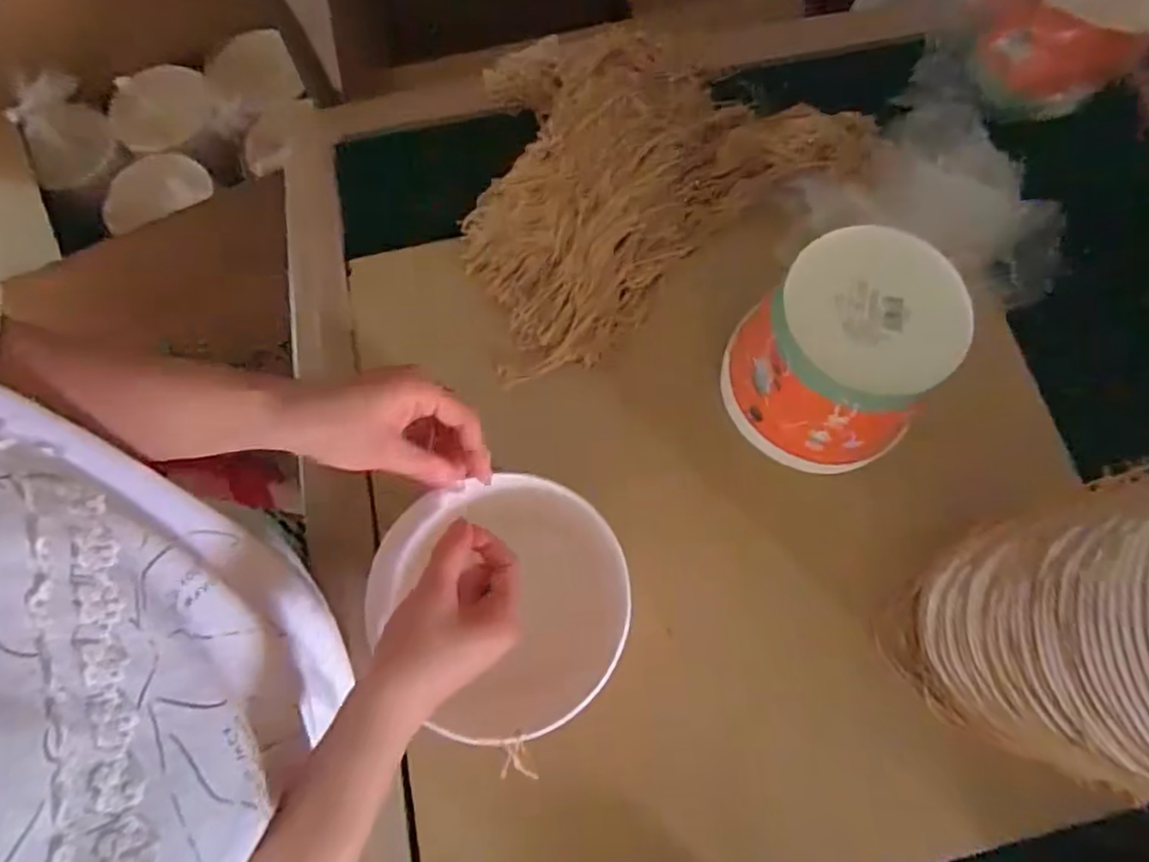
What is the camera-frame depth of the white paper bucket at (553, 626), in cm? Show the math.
Edges: (497, 472), (497, 747)
Real size across the view ≈ 19.5 cm
Apparent size = 747 - 472 = 275 px
Focal length ≈ 680 px
Depth = focal length · real size / apparent size = 680 · 19.5 / 275 = 48.2 cm
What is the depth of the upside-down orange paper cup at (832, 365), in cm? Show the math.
Edges: (931, 246), (761, 453)
Real size across the view ≈ 20.9 cm
Apparent size = √((931 - 761)² + (453 - 246)²) = 268 px
Depth = focal length · real size / apparent size = 680 · 20.9 / 268 = 53.0 cm
